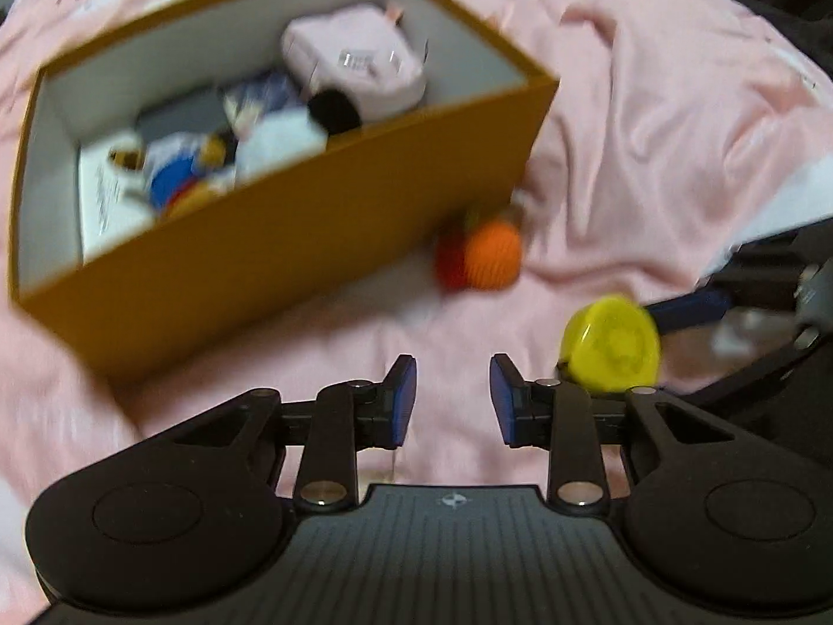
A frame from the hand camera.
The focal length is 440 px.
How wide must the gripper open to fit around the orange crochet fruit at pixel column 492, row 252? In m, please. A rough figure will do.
approx. 0.04 m

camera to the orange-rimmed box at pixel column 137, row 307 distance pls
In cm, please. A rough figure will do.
approx. 16 cm

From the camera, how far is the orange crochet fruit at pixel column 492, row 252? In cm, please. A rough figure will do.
approx. 27 cm

